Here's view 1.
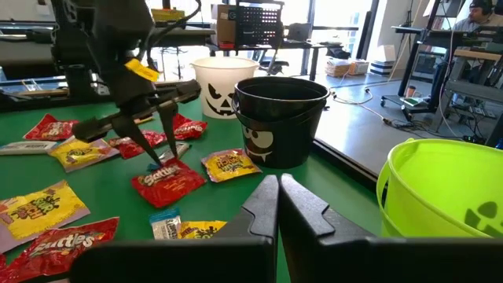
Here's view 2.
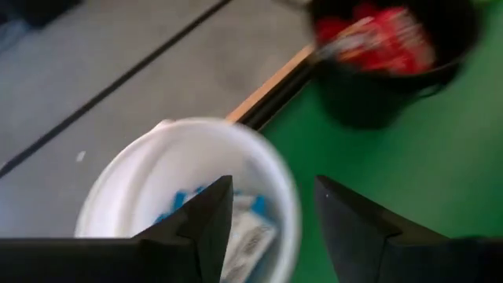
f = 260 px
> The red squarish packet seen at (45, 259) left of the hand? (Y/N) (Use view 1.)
Y
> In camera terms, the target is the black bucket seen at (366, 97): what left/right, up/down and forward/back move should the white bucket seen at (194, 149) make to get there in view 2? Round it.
15 cm to the right; 5 cm up; 1 cm forward
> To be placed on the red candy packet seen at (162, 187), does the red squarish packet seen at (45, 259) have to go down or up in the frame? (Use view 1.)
Up
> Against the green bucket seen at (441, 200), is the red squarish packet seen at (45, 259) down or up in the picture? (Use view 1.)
Down
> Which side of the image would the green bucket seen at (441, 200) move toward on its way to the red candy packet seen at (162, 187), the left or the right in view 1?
Left
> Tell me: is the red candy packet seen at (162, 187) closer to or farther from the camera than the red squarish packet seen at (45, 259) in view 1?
Farther
